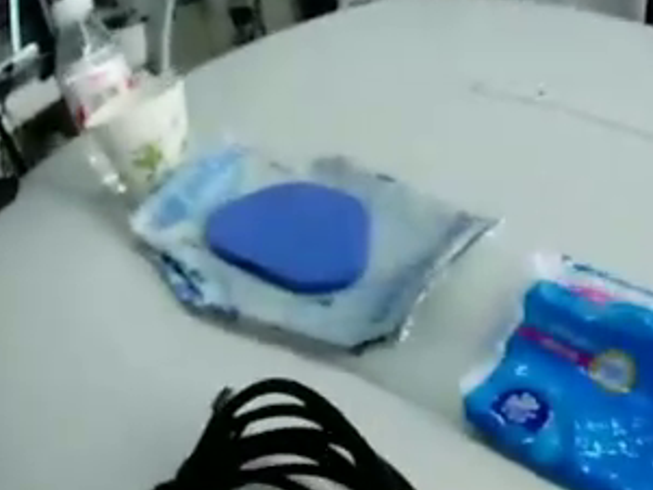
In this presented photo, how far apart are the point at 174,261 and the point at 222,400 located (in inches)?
4.15

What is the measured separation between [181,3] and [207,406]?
16.004 ft

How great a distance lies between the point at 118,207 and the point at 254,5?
163.23 inches

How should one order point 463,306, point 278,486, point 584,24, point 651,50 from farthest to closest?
point 584,24 → point 651,50 → point 463,306 → point 278,486

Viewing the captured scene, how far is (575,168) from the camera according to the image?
279 mm

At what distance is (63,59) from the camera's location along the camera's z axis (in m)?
0.304

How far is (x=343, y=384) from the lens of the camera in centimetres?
18.1

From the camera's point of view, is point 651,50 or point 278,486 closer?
point 278,486

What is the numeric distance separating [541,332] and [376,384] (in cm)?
7.0

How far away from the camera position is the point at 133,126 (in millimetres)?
284

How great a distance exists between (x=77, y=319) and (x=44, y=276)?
0.081 meters

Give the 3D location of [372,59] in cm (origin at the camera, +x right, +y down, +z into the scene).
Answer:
(4.9, -22.7, 52.6)

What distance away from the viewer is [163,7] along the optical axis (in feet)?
4.212

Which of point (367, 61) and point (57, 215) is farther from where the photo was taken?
point (367, 61)

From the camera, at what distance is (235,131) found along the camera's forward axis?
41.7cm

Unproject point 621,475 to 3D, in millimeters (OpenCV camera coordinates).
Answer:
(101, 76, 119)

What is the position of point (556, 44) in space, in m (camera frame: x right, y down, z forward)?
(0.293, -0.286, 0.526)

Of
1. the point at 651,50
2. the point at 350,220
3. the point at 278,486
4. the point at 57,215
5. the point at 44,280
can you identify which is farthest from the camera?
the point at 651,50

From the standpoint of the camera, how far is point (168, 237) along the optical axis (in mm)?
277

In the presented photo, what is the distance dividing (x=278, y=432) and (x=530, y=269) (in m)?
0.145

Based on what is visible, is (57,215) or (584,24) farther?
(584,24)

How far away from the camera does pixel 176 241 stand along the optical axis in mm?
273

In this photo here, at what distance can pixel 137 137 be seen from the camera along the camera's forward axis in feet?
0.951
